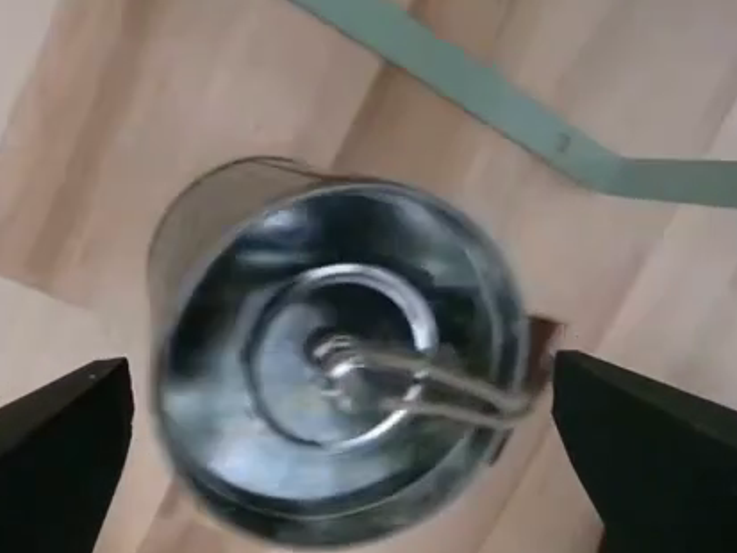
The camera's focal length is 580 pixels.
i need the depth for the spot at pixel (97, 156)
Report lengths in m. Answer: I'd say 0.167 m.
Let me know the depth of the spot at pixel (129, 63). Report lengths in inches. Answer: Maybe 6.5 in.
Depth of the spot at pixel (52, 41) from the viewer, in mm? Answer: Estimated at 156 mm.
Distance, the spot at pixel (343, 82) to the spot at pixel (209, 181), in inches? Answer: Straight line: 2.2 in.
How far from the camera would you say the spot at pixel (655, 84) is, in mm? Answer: About 239 mm.
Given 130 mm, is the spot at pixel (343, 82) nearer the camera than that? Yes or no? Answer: No.
